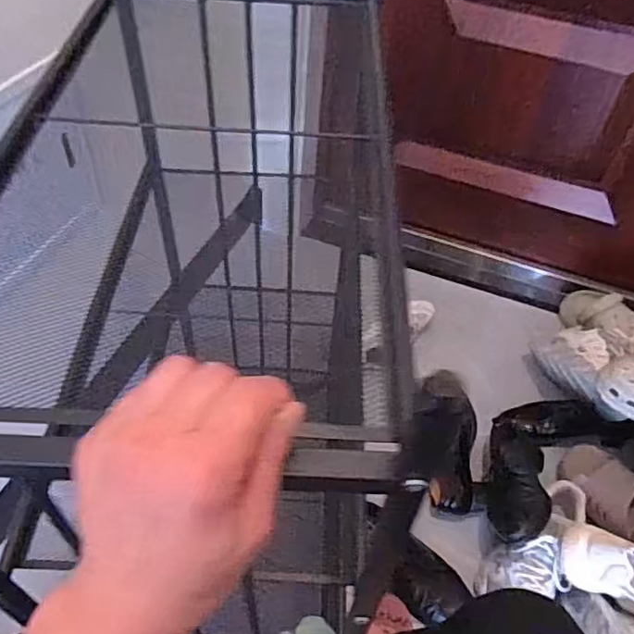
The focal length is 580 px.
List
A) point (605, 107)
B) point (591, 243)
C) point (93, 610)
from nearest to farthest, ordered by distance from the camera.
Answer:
1. point (93, 610)
2. point (605, 107)
3. point (591, 243)

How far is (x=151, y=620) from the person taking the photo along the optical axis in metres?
0.20

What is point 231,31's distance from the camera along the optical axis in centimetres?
68.8

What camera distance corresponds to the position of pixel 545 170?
1.31m

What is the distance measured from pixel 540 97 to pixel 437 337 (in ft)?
1.68

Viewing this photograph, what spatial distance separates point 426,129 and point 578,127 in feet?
1.02

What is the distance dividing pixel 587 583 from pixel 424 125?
3.239 feet

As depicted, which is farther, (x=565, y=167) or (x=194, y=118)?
(x=565, y=167)

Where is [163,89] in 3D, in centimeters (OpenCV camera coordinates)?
(-18.6, -26.6, 74.1)

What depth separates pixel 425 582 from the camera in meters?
0.83

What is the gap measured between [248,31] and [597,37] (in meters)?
0.74

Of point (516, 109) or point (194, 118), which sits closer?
point (194, 118)

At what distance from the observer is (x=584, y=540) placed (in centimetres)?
77.2

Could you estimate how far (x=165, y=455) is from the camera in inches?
8.11

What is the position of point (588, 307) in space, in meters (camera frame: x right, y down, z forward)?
(0.553, -0.010, 1.208)

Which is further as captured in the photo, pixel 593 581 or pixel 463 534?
pixel 463 534

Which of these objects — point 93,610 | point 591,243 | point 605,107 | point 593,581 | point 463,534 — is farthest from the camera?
point 591,243

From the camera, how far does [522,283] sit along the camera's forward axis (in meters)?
1.46

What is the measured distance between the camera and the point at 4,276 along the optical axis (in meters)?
0.75

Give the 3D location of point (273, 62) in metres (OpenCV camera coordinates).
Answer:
(-0.051, -0.282, 0.709)

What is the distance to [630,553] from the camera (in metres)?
0.74

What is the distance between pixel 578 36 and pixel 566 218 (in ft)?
1.17

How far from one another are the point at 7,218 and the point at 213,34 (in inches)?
13.14
